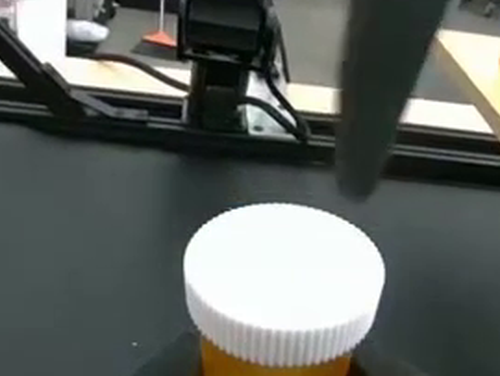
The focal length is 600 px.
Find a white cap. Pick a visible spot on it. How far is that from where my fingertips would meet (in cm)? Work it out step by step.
Where the fingertips would meet: at (263, 350), depth ~ 10.9 cm
White cap: at (286, 275), depth ~ 8.0 cm
Ahead = object depth - fingertip depth = 8.0 - 10.9 = -2.9 cm
Right of the fingertips ~ 0.0 cm
Down from the fingertips ~ -1.5 cm
Total distance = sqrt(ahead**2 + right**2 + down**2) = sqrt((-2.9)**2 + 0.0**2 + (-1.5)**2) = 3.3 cm
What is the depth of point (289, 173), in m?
0.569
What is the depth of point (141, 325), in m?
0.399
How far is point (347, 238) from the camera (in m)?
0.086
